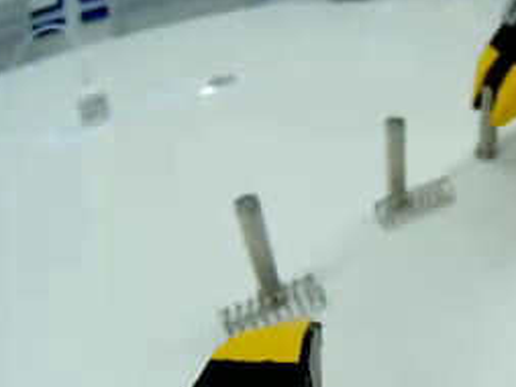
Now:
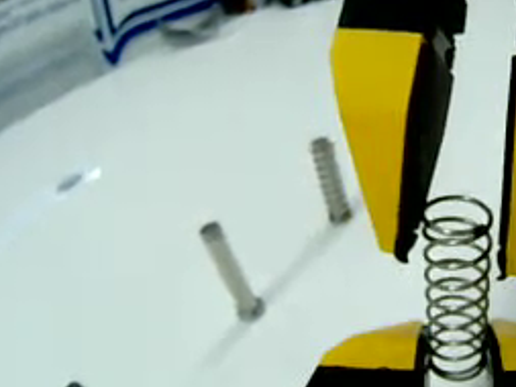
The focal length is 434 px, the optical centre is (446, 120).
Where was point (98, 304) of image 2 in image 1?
[246, 172]
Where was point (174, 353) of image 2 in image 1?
[317, 219]
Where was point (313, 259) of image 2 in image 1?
[457, 179]
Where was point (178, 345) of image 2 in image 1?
[322, 214]
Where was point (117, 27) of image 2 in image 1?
out of view
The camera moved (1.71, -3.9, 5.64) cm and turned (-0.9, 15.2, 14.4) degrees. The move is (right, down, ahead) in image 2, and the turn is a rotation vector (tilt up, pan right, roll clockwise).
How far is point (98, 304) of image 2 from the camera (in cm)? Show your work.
Same point in image 1: (246, 172)
Lens distortion: too large to triangulate
Estimated depth ≈ 19.2 cm
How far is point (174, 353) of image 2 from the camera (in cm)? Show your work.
Same point in image 1: (317, 219)
Lens distortion: too large to triangulate
Estimated depth ≈ 16.8 cm
